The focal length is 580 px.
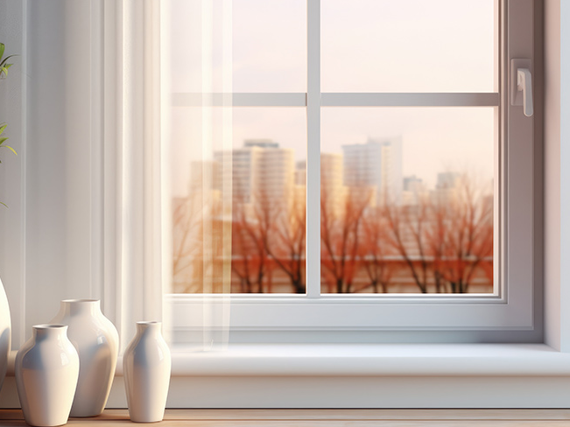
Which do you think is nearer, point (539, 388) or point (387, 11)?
point (539, 388)

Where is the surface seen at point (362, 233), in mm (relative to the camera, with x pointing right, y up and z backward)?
(477, -122, -3622)

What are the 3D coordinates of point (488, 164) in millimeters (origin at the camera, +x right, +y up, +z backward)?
(1207, 295, -3493)

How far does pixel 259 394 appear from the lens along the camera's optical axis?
1.32 metres

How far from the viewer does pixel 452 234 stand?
367 centimetres

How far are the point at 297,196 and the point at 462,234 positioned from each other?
110 centimetres

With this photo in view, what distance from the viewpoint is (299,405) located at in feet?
4.31

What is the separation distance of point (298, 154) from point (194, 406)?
2.25 metres

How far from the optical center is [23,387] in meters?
1.11

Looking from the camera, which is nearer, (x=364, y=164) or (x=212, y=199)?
(x=212, y=199)

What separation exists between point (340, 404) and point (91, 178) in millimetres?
763

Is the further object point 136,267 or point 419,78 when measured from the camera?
point 419,78

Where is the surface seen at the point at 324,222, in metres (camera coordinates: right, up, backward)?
(0.24, -0.06, -3.54)

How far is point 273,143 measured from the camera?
11.0 feet

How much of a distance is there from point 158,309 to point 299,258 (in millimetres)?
2340

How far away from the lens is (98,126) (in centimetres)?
131

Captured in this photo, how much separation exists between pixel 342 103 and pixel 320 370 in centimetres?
68

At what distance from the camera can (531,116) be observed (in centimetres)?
149

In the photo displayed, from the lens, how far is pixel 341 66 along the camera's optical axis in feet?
10.7

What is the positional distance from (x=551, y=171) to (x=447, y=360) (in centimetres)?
52

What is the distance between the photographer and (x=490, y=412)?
4.26ft
